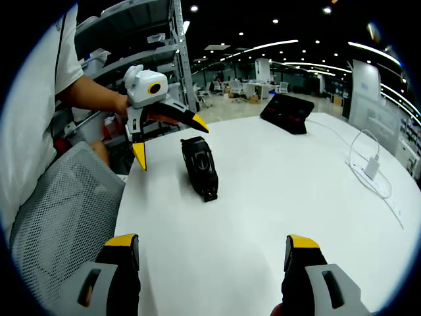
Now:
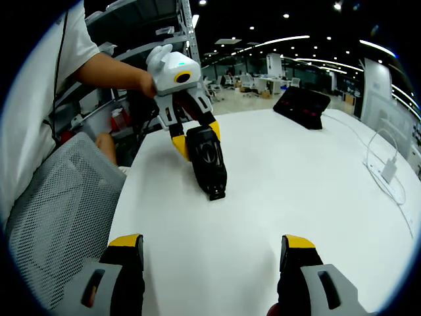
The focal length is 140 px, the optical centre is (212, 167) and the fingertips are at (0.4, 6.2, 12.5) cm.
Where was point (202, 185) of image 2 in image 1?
[197, 189]
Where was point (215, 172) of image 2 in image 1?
[208, 177]
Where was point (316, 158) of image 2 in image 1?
[299, 162]
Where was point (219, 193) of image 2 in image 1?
[212, 196]
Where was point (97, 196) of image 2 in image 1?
[98, 203]
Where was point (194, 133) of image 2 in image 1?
[190, 144]
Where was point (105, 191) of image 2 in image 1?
[106, 198]
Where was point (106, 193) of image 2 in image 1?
[106, 200]
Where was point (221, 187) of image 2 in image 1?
[213, 190]
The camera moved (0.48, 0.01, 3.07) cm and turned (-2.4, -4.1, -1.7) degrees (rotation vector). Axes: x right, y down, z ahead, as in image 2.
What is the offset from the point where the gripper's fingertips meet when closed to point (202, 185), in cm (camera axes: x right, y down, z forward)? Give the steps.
Match in image 1: (197, 189)
Lens distortion: small
Without the rotation = (197, 189) rotated by (2.4, 4.1, 1.7) degrees = (207, 183)
Disparity in x = 207 - 202 = 5 px, too small to triangulate
Estimated depth: about 21.1 cm
Right of the camera = (x - centre x) * depth / focal length = (202 - 212) * 21.1 / 140 = -1.5 cm
Down from the camera = (y - centre y) * depth / focal length = (185 - 167) * 21.1 / 140 = 2.7 cm
Offset = (right, down, depth) - fingertips = (-1.5, 2.7, 21.1) - (0.4, 6.2, 12.5) = (-1.9, -3.5, 8.6) cm
Between the fingers? no
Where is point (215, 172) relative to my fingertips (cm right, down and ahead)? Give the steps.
Match in image 1: (208, 177)
Lens distortion: small
Without the rotation = (208, 177) rotated by (2.4, 4.1, 1.7) degrees = (218, 171)
Disparity in x = 218 - 215 = 3 px, too small to triangulate
Estimated depth: about 19.4 cm
Right of the camera = (x - centre x) * depth / focal length = (215 - 212) * 19.4 / 140 = 0.4 cm
Down from the camera = (y - centre y) * depth / focal length = (172 - 167) * 19.4 / 140 = 0.7 cm
Offset = (right, down, depth) - fingertips = (0.4, 0.7, 19.4) - (0.4, 6.2, 12.5) = (0.0, -5.5, 6.9) cm
Between the fingers? no
